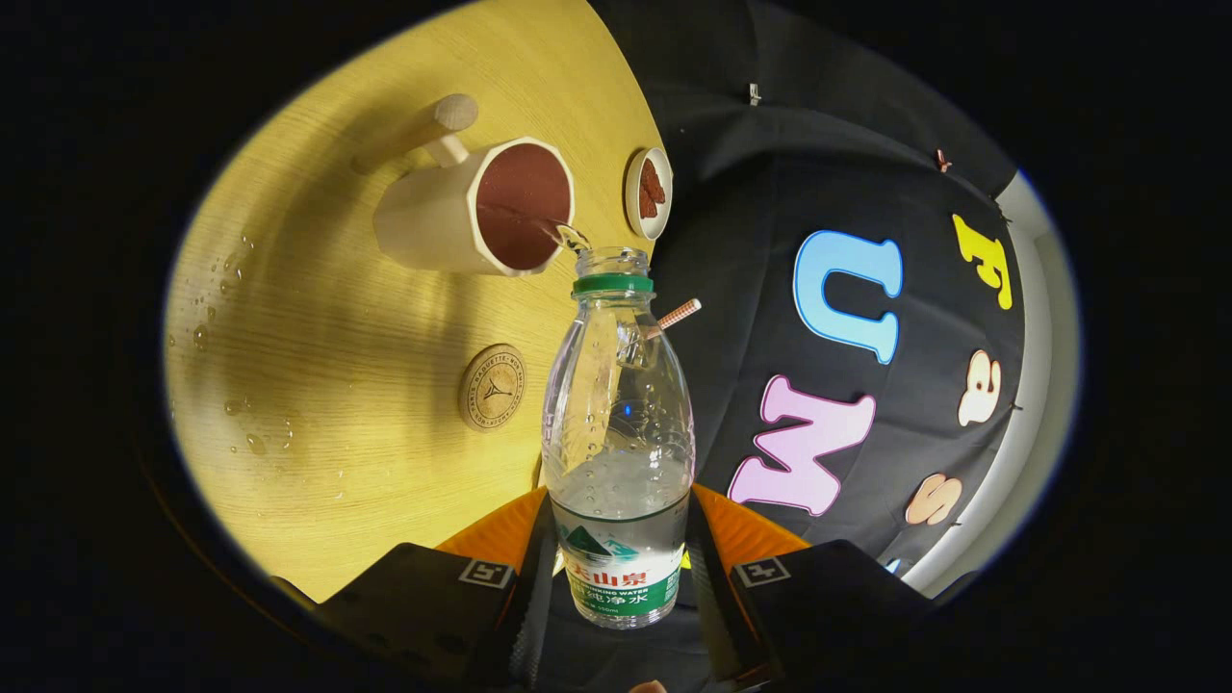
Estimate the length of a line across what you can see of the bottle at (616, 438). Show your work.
Real size ≈ 5.4 cm
Edges: (543, 438), (693, 438)
Apparent size = 693 - 543 = 150 px
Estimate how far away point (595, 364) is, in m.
0.10
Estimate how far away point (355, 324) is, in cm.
14.1
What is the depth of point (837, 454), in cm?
55.5
